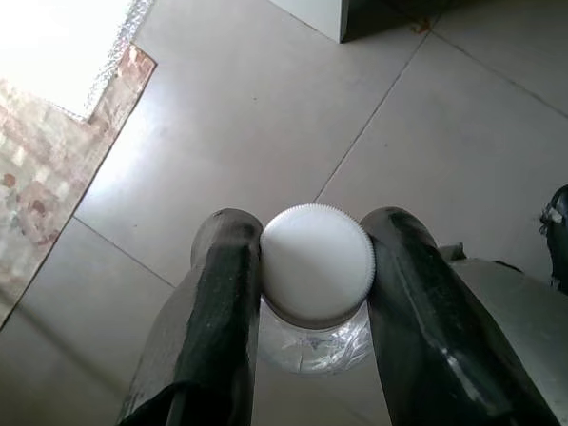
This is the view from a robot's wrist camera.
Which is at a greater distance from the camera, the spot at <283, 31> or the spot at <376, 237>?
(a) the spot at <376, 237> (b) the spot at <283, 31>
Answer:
b
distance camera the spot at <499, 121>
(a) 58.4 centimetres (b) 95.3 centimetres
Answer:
a
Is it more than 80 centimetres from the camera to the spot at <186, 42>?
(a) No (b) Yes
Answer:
a
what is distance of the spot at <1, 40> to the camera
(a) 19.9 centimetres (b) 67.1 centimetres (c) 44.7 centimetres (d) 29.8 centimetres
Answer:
b
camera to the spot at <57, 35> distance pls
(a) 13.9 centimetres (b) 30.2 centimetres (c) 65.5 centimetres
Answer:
c
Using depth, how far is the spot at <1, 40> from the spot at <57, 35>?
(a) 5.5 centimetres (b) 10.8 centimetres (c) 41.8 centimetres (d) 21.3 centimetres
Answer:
b
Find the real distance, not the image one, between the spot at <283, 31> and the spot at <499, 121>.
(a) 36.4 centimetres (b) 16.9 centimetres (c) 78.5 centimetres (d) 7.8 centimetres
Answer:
a
